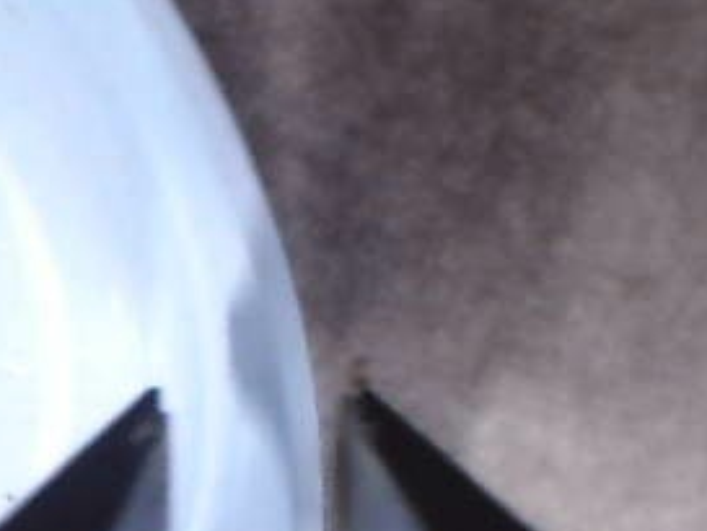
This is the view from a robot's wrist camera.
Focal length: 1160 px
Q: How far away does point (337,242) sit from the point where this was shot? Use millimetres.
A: The z-distance from the camera to point (337,242) is 140 mm.
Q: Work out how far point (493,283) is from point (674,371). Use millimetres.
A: Taking depth into account, point (493,283) and point (674,371) are 22 mm apart.
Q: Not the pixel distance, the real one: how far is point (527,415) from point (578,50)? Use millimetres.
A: In the real scene, point (527,415) and point (578,50) are separated by 44 mm, point to point.
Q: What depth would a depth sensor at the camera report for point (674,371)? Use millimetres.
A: Point (674,371) appears at a camera distance of 135 mm.
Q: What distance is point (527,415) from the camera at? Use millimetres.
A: Along the camera's viewing axis, point (527,415) is 142 mm out.
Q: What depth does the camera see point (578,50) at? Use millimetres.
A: Point (578,50) lies at roughly 125 mm from the camera.
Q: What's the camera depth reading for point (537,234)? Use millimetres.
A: The camera sees point (537,234) at a depth of 133 mm.
